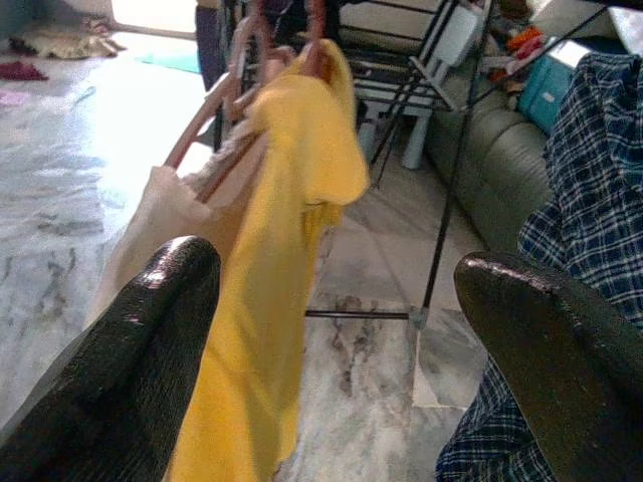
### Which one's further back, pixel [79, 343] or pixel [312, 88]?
Pixel [312, 88]

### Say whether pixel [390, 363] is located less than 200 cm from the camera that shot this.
Yep

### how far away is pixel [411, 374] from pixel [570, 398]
101.5 cm

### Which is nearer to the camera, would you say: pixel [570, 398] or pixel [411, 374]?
Pixel [570, 398]

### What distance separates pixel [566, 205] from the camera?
37.2 cm

